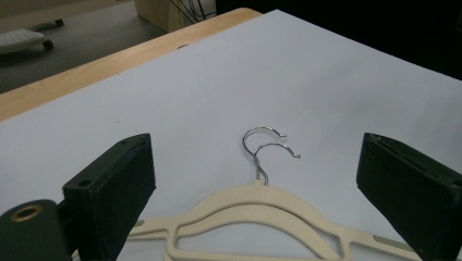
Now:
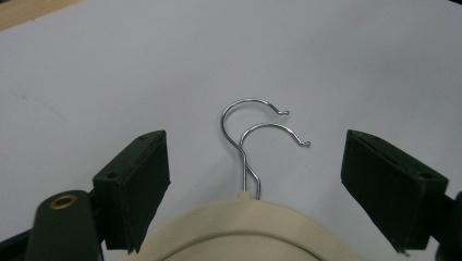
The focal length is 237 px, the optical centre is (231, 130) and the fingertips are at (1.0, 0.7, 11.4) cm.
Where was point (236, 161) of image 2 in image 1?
[252, 164]
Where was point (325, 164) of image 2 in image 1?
[311, 169]
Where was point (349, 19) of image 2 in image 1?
[332, 72]
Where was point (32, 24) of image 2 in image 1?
[117, 76]
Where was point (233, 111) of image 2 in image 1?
[250, 134]
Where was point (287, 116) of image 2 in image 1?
[285, 138]
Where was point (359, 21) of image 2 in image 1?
[339, 73]
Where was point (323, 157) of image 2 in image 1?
[310, 165]
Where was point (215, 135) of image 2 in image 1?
[238, 148]
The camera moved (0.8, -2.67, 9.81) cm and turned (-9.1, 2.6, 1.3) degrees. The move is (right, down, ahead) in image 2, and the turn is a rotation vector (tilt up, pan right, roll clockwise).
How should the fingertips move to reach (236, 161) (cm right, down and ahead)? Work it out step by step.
In image 1: (252, 164)
Lens distortion: small
Corrected for the turn = (252, 164) rotated by (9.1, -2.6, -1.3) degrees = (241, 126)
Shift in y = 126 - 161 = -35 px
Pixels from centre = 126 - 130 = -4 px
Depth = (focal length * move down - pixels from centre * move ahead) / shift = (237 * (-2.67) - (-4) * 9.81) / (-35) = (-632.79 - (-39.24)) / (-35) = -593.55 / (-35) = 17.0 cm
Right of the camera = (x - centre x) * depth / focal length = (236 - 231) * 17.0 / 237 = 0.4 cm
Down from the camera = (y - centre y) * depth / focal length = (161 - 130) * 17.0 / 237 = 2.2 cm
From the fingertips = (right, down, depth) - fingertips = (0.4, 2.2, 17.0) - (1.0, 0.7, 11.4) = (-0.6, 1.5, 5.6) cm
Would the fingertips close on that exact spot? no
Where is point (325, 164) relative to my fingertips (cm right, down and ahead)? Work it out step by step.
In image 1: (311, 169)
Lens distortion: small
Corrected for the turn = (311, 169) rotated by (9.1, -2.6, -1.3) degrees = (299, 129)
Shift in y = 129 - 164 = -35 px
Pixels from centre = 129 - 130 = -1 px
Depth = (focal length * move down - pixels from centre * move ahead) / shift = (237 * (-2.67) - (-1) * 9.81) / (-35) = (-632.79 - (-9.81)) / (-35) = -622.98 / (-35) = 17.8 cm
Right of the camera = (x - centre x) * depth / focal length = (325 - 231) * 17.8 / 237 = 7.1 cm
Down from the camera = (y - centre y) * depth / focal length = (164 - 130) * 17.8 / 237 = 2.6 cm
From the fingertips = (right, down, depth) - fingertips = (7.1, 2.6, 17.8) - (1.0, 0.7, 11.4) = (6.1, 1.9, 6.4) cm
Would the fingertips close on that exact spot? no
